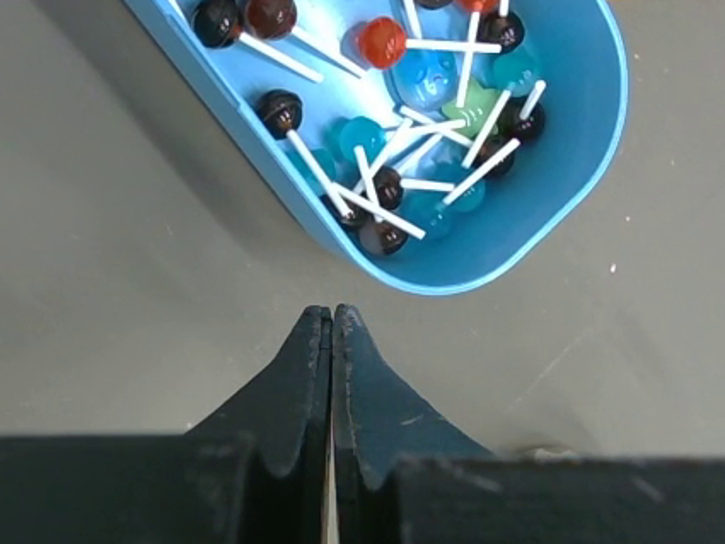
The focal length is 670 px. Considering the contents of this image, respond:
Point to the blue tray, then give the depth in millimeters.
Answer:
(551,195), 200 millimeters

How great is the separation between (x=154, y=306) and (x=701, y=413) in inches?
9.51

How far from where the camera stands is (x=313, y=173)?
18.4 centimetres

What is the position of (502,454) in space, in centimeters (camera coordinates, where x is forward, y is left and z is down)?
(3.5, -0.7, 0.9)

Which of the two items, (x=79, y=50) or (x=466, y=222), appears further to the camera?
(x=466, y=222)

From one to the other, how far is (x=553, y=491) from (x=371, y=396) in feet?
0.203

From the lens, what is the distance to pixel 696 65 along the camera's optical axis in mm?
260

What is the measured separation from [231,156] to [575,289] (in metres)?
0.142

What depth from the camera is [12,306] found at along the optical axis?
7.06 inches

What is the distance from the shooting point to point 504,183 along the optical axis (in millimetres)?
217

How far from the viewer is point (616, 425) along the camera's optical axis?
11.11 inches

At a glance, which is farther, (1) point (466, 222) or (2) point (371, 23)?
(1) point (466, 222)

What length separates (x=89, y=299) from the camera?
18.7cm

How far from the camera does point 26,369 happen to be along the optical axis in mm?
184

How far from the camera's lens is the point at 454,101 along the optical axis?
0.685 ft

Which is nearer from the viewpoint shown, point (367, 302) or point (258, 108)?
point (258, 108)

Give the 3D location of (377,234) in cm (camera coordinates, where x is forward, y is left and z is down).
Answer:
(20.1, -0.4, -1.1)

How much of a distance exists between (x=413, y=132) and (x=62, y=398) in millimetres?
130
